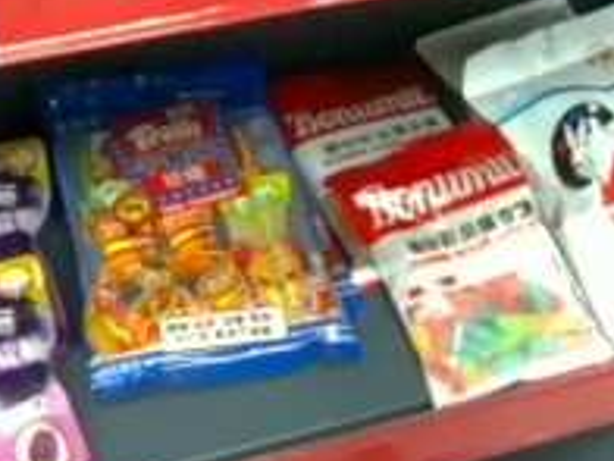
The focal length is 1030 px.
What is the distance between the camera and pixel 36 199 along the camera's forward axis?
2.176 ft

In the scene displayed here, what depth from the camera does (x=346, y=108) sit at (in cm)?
75.0

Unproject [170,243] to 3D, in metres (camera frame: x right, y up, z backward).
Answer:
(-0.086, -0.008, -0.641)

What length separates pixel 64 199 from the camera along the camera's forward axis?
2.128 feet

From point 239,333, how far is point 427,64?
283 mm

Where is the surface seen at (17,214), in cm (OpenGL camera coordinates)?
(-19.0, 0.9, -65.7)

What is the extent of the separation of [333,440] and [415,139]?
0.703 feet

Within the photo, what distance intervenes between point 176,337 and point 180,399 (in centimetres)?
3.8

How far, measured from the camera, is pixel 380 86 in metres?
0.768

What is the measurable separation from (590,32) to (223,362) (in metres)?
0.371

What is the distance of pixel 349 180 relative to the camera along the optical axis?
688 millimetres

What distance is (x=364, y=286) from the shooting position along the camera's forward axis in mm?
675

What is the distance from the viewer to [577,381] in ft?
2.216

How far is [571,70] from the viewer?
29.52 inches

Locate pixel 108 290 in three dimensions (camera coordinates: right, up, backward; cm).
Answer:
(-12.1, -3.7, -61.7)

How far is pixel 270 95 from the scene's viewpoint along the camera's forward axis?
760 millimetres

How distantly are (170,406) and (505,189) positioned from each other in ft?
0.844

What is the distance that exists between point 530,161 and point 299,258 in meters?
0.175
